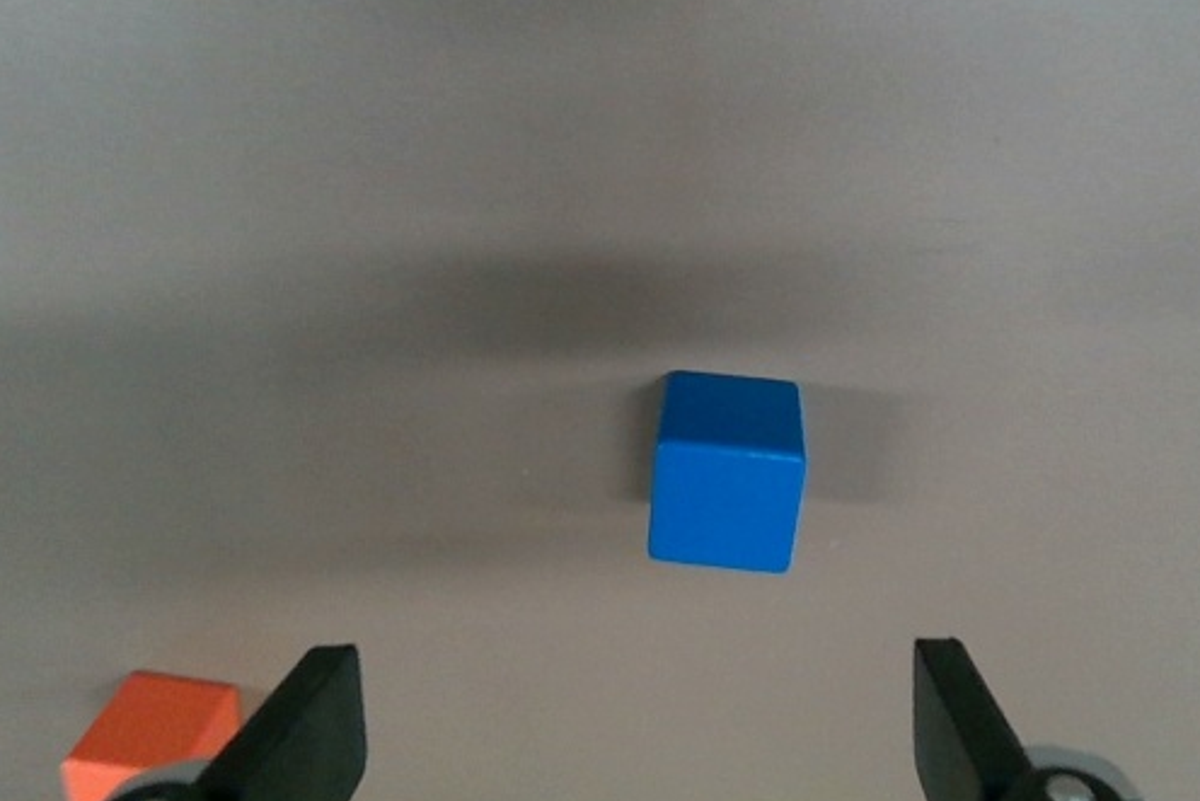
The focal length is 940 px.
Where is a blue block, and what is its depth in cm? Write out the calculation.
Pixel: (729, 473)
Edge pixels: (719, 564), (739, 379)
Apparent span = sqrt((739 - 719)^2 + (564 - 379)^2) = 186 px
Actual span: about 6.6 cm
Distance = focal length * actual span / apparent span = 940 * 6.6 / 186 = 33.4 cm
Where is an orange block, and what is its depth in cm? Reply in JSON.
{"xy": [165, 719], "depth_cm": 40.9}
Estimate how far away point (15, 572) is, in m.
0.412
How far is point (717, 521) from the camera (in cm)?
31.9
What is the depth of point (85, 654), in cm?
43.1
